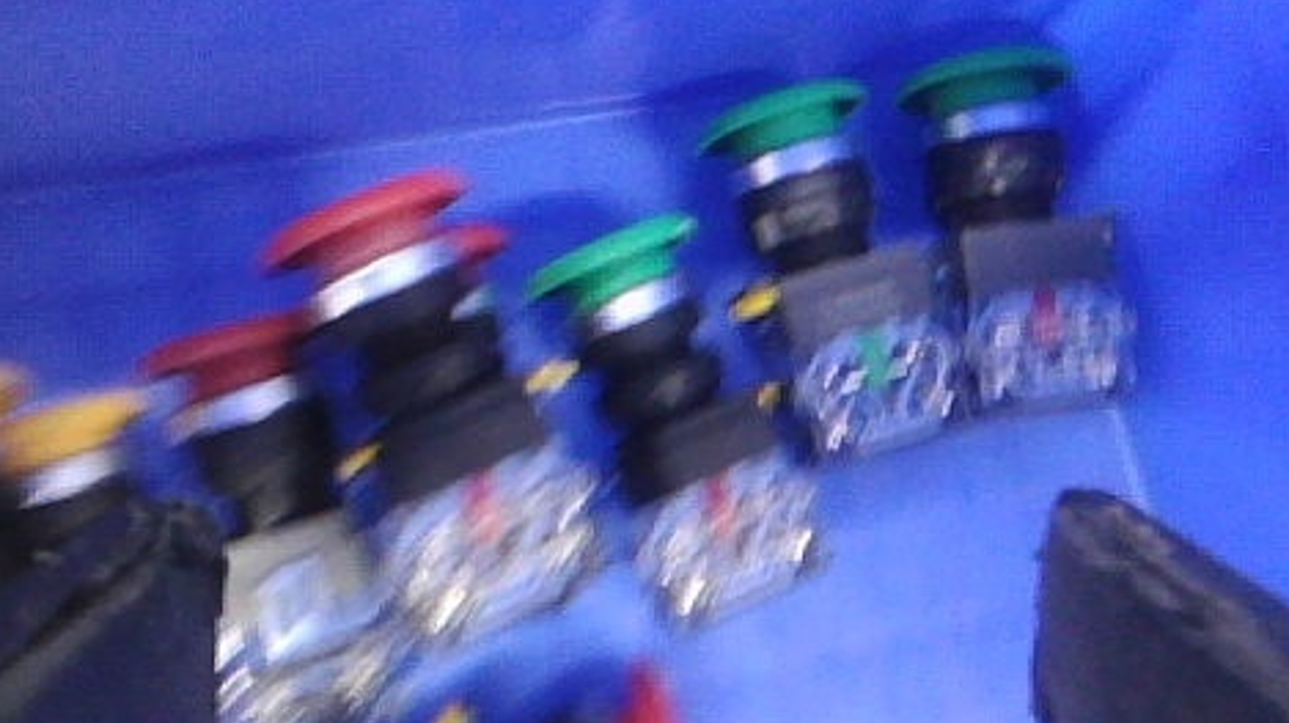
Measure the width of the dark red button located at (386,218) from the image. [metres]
Approx. 0.012 m.

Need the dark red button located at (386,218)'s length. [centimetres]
Approx. 3.7 cm.

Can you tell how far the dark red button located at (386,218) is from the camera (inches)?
Approx. 9.1 in.

